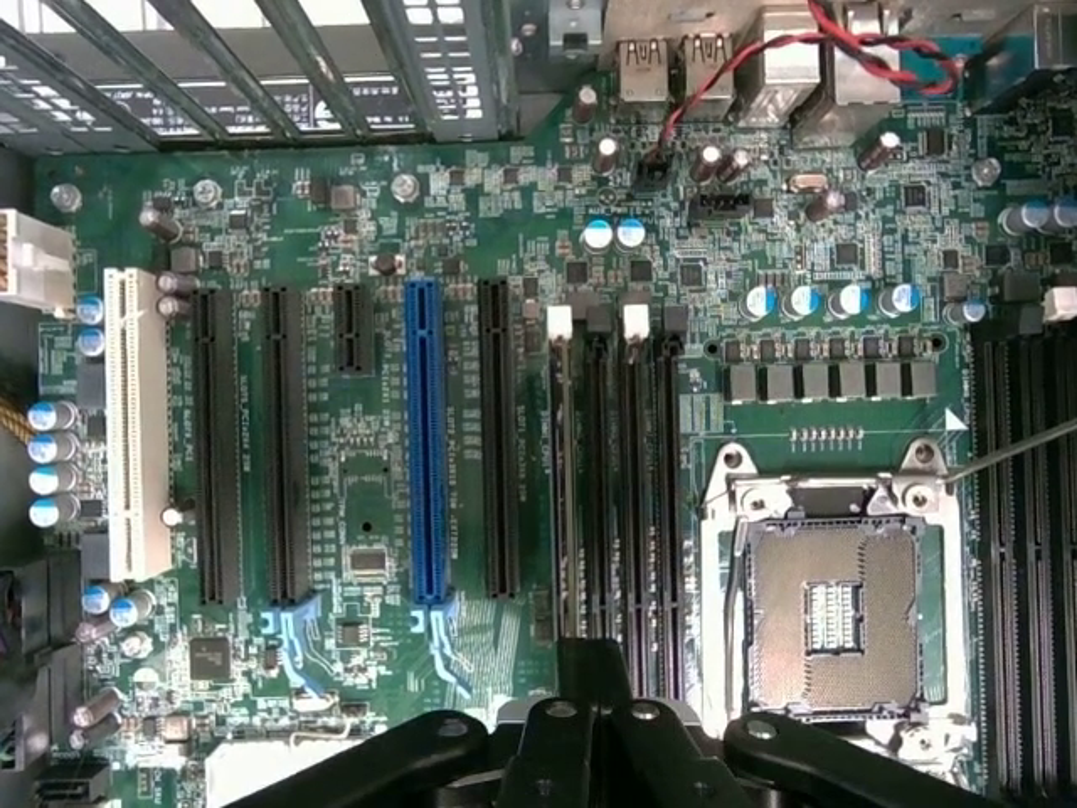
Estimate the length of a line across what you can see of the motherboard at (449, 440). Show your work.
Physical size ≈ 26.7 cm
Opposite edges: (42, 450), (969, 428)
Size in the image = sqrt((969 - 42)^2 + (450 - 428)^2) = 927 px
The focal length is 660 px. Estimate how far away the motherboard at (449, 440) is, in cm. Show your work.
Depth = focal length * physical size / size in the image = 660 * 26.7 / 927 = 19.0 cm
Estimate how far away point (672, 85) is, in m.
0.193
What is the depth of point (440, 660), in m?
0.178
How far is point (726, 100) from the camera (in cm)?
17.9
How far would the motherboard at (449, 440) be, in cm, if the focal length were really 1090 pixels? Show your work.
Depth = focal length * physical size / size in the image = 1090 * 26.7 / 927 = 31.4 cm
